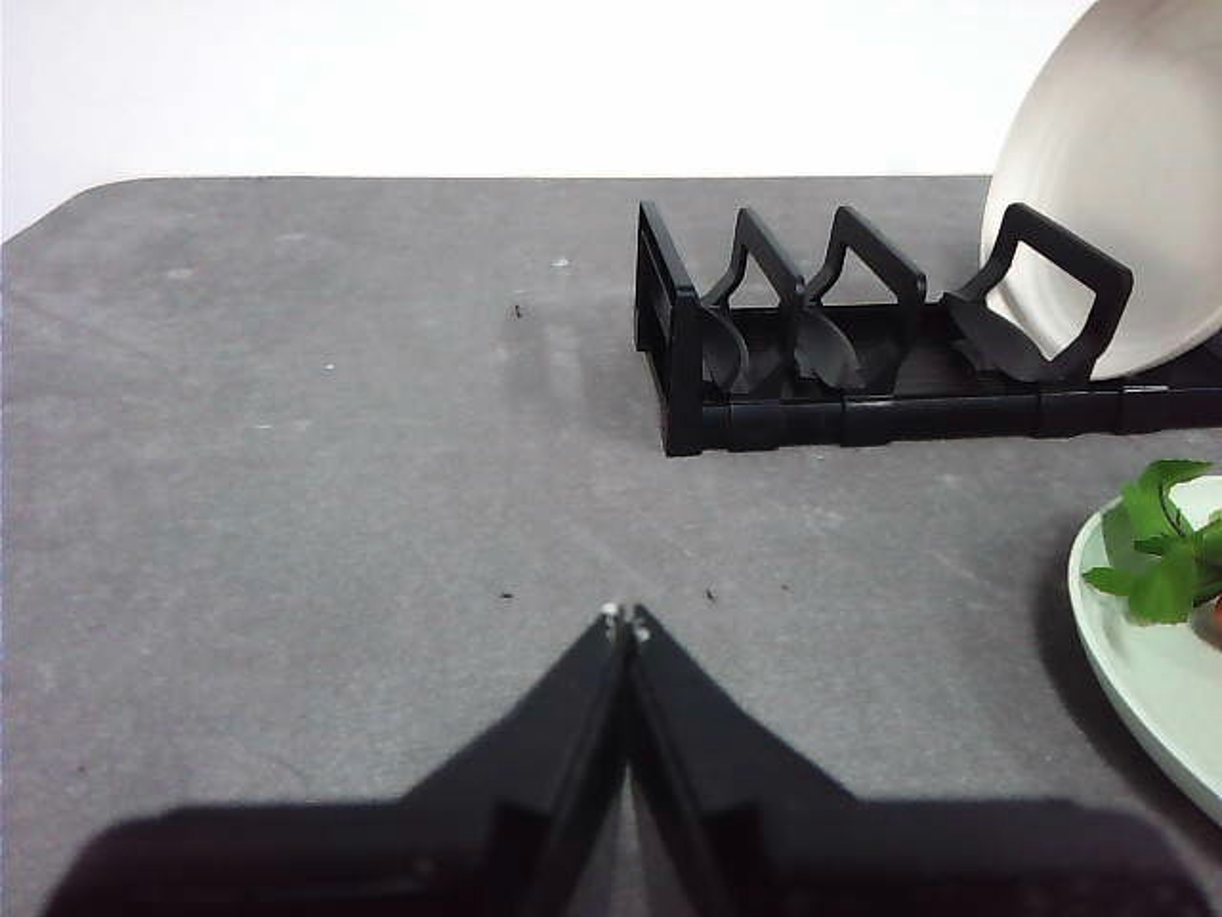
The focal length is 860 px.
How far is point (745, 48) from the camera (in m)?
0.698
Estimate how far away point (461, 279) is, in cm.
54.3
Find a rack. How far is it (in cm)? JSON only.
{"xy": [802, 363], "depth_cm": 41.4}
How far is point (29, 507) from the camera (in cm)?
34.3
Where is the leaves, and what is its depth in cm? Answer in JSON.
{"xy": [1161, 556], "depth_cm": 29.5}
